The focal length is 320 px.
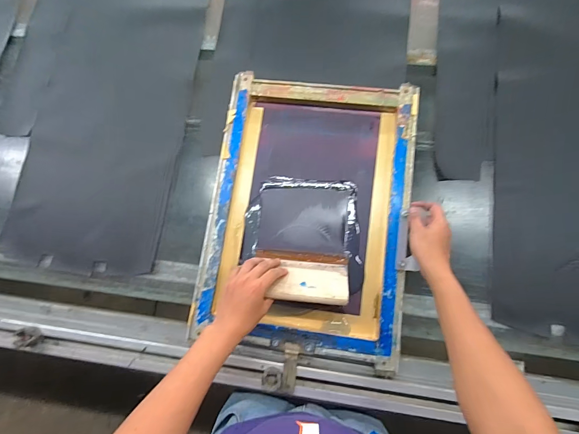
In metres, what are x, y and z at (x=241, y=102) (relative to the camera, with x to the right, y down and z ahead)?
(-0.104, -0.247, 0.686)

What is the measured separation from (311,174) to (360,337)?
0.338m

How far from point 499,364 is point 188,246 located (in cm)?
56.6

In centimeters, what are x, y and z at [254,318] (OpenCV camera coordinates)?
(-5.6, 16.1, 50.3)

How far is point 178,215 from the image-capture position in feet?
2.256

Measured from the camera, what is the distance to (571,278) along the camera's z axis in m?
0.607

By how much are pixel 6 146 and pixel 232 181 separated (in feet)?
1.751

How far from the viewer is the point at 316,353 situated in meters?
0.584

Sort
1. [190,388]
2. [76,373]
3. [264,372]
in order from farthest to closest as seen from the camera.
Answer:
[76,373] > [264,372] > [190,388]

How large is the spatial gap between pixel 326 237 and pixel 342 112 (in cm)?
27.7

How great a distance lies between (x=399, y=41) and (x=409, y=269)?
0.483 meters

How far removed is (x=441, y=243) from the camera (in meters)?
0.514

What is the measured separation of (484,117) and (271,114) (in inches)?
17.54

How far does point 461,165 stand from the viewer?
64.7 cm

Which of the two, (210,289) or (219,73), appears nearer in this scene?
(210,289)

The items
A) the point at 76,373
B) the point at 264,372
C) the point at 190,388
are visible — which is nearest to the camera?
the point at 190,388

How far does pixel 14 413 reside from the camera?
1.293m

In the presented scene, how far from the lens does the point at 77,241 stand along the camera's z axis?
680 millimetres

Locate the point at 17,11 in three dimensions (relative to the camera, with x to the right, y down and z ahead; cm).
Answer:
(-66.2, -50.1, 77.2)

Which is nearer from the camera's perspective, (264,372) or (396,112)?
(264,372)

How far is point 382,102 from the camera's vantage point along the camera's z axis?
663 millimetres

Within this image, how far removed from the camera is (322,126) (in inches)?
27.37

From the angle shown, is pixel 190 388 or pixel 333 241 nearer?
pixel 190 388
